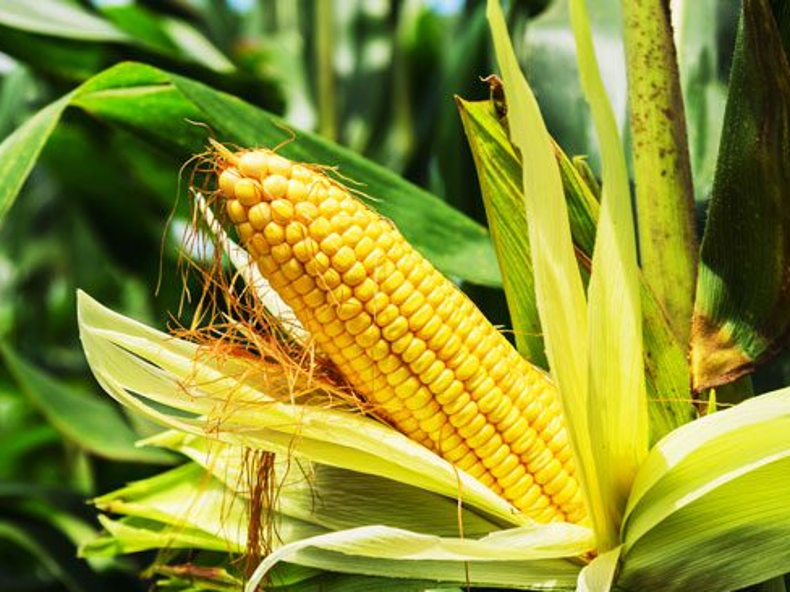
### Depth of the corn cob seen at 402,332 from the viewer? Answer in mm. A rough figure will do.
Depth: 417 mm.

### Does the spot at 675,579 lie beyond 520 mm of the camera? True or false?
False

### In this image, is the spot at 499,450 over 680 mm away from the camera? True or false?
False

